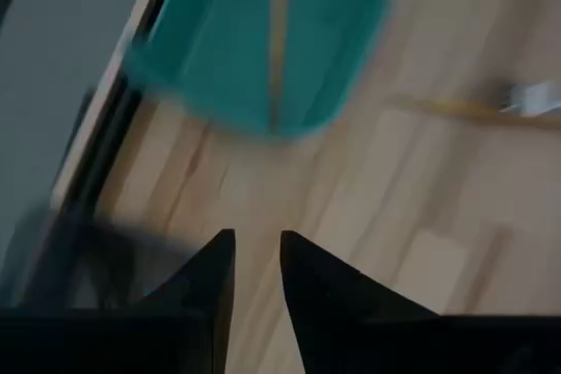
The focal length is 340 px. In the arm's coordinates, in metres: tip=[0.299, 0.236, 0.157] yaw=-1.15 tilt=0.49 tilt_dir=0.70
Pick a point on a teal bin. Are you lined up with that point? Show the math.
Teal bin: pixel (210, 72)
Going straight down, the gripper lands at: (276, 239)
Offset right in the picture ≈ -0.052 m
Offset up in the picture ≈ 0.139 m
Picture right, in the arm's axes = (cos(yaw), sin(yaw)) = (cos(-1.15), sin(-1.15)) = (0.408, -0.913)
Picture up, in the arm's axes = (-sin(yaw), cos(yaw)) = (0.913, 0.408)
Move = offset right * picture right + offset up * picture up = -0.052 * (0.408, -0.913) + 0.139 * (0.913, 0.408) = (0.106, 0.104) m
Goal = tip + move = (0.299, 0.236) + (0.106, 0.104) = (0.405, 0.340) m
Distance to move = sqrt(0.106^2 + 0.104^2) = 0.148 m
Lined up (within 0.02 m)? 0.148 >= 0.02, so no
